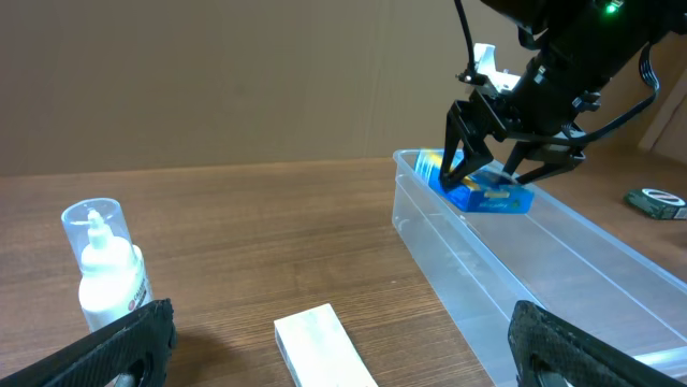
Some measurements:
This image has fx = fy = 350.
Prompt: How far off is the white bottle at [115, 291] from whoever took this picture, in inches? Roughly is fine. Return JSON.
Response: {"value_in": 8}

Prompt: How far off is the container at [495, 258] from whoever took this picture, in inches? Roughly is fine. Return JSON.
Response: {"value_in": 10}

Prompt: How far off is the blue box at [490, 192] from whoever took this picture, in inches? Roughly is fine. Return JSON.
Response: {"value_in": 14}

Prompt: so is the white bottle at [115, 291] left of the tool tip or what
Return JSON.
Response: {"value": true}

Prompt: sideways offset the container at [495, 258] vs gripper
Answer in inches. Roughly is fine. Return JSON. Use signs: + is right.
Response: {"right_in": 5}

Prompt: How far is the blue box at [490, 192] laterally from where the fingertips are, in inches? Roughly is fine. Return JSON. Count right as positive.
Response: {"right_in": 6}

